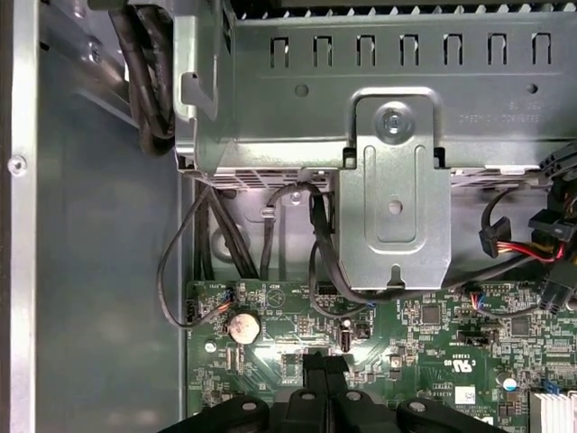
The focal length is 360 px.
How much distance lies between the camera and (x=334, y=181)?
0.166 metres

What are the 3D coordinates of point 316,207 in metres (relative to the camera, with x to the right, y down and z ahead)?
(0.014, -0.007, 0.174)

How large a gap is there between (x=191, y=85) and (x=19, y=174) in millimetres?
50

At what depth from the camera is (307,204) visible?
24.9 centimetres

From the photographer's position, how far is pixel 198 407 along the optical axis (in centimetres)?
23.8

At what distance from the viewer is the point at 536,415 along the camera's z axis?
0.224m

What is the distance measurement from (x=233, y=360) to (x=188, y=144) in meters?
0.178

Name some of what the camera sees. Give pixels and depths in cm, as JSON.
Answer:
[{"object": "metal bracket", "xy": [394, 207], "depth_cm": 15.4}, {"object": "case wall", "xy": [100, 271], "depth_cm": 14.2}]

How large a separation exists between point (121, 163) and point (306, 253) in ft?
0.445

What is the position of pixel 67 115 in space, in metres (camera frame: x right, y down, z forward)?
(-0.075, -0.036, 0.120)

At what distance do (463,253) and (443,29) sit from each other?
15.0 cm

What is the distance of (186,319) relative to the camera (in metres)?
0.232

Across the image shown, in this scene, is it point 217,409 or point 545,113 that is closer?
point 217,409

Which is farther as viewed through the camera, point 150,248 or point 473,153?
point 150,248

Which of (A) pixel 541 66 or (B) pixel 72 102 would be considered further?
(A) pixel 541 66

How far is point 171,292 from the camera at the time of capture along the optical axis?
0.220 metres

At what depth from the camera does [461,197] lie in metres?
0.245

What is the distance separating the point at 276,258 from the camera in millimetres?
252
